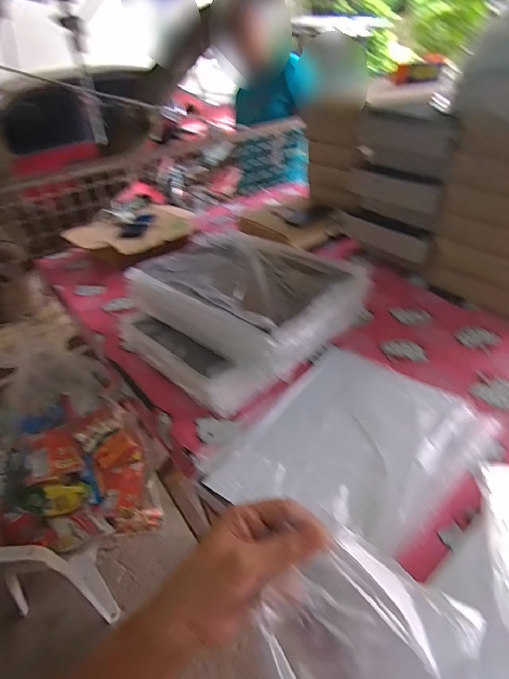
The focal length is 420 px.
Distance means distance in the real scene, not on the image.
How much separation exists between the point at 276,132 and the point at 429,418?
1.375 m

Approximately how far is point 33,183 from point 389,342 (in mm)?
1161

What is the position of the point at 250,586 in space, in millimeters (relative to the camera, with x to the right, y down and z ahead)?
(-3, 163, 275)

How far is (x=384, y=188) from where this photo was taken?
1.093m

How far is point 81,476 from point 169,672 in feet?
2.827

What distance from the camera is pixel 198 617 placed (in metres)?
0.272

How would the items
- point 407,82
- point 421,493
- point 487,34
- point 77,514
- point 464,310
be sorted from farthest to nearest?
point 407,82 > point 77,514 > point 464,310 > point 487,34 > point 421,493

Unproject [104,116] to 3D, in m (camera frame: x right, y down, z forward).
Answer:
(-0.625, -0.929, 1.733)

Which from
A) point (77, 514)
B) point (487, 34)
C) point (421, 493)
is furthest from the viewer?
point (77, 514)

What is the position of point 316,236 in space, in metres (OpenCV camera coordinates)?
(0.186, -0.311, 1.253)

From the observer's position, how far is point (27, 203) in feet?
4.221

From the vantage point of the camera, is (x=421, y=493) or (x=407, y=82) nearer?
(x=421, y=493)

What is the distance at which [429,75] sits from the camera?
1143 mm

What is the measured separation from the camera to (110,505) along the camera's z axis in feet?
3.610

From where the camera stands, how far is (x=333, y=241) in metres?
1.253

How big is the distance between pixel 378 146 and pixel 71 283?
3.150 feet

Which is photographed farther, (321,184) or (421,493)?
(321,184)

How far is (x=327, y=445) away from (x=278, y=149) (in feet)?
4.555

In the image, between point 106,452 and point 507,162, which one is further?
point 106,452

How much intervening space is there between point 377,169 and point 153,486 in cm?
108.1

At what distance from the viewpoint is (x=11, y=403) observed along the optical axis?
3.935ft

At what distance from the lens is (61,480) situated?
1.035 metres

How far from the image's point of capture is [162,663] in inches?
10.90
